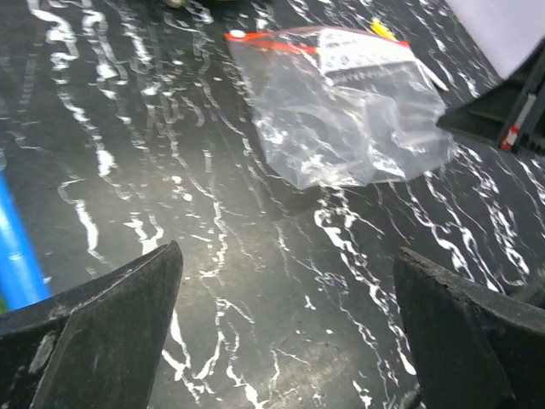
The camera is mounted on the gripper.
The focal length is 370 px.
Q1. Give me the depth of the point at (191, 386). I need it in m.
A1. 0.307 m

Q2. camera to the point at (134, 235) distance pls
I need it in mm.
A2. 341 mm

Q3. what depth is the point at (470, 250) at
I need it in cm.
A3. 47.7 cm

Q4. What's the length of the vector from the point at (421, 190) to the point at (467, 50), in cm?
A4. 36.9 cm

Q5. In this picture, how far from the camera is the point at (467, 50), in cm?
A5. 67.6 cm

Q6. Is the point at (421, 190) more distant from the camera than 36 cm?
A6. Yes

